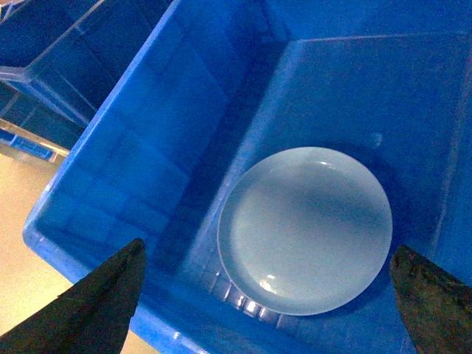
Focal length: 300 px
whats the distance gripper tips -> the blue tray
Measure in millimeters.
Answer:
360 mm
